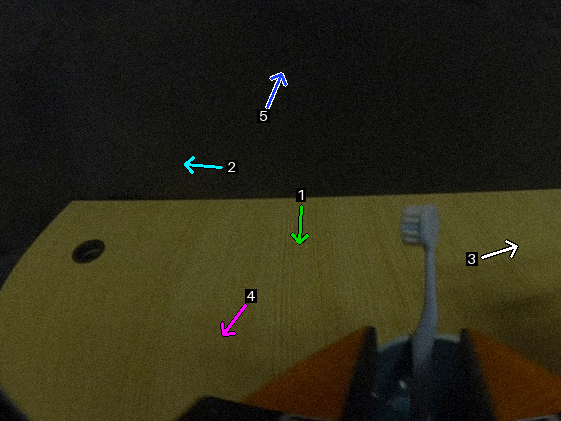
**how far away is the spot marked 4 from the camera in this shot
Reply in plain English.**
The camera is separated from the spot marked 4 by 0.294 metres.

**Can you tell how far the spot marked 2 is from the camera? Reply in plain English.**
The range from the camera to the spot marked 2 is 0.469 metres.

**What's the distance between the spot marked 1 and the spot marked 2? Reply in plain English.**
The direct distance between the spot marked 1 and the spot marked 2 works out to 0.211 metres.

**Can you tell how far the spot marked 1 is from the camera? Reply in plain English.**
The spot marked 1 is at a depth of 0.405 metres.

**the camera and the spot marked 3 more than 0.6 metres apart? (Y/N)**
N

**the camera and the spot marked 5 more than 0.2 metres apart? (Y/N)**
Y

